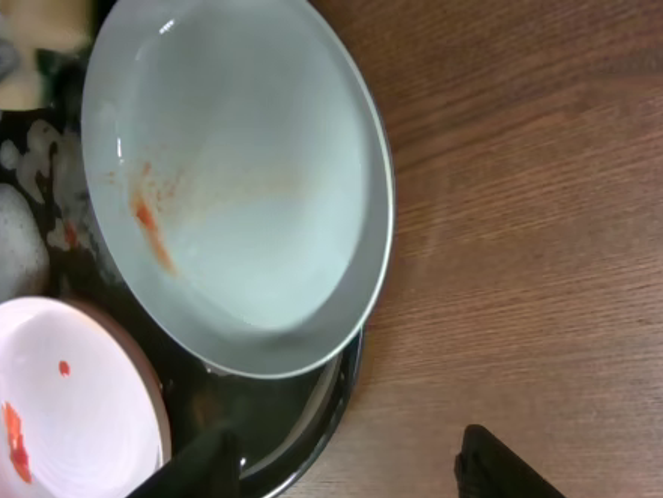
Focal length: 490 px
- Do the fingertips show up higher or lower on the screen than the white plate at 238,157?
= Lower.
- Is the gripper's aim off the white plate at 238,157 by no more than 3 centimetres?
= No.
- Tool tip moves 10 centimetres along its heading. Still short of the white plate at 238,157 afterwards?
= Yes.
